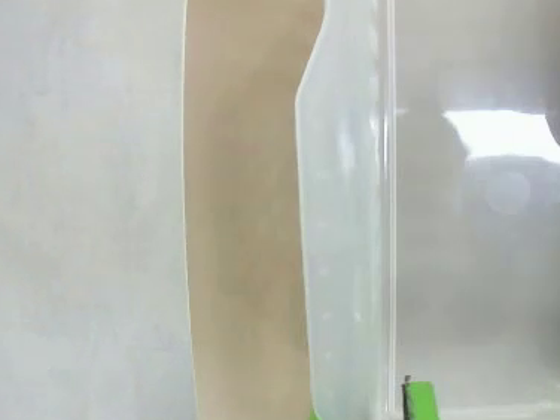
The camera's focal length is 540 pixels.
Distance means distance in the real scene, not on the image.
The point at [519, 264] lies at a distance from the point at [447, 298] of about 2.9 centimetres.
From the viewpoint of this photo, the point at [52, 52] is 107.6 centimetres away.
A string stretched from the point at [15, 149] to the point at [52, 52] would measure 24.1 centimetres.
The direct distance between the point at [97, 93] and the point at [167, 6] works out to 23.3 centimetres.
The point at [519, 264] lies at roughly 17.9 centimetres from the camera.
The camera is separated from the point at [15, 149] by 115.2 centimetres.
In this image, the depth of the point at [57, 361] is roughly 129.1 centimetres.
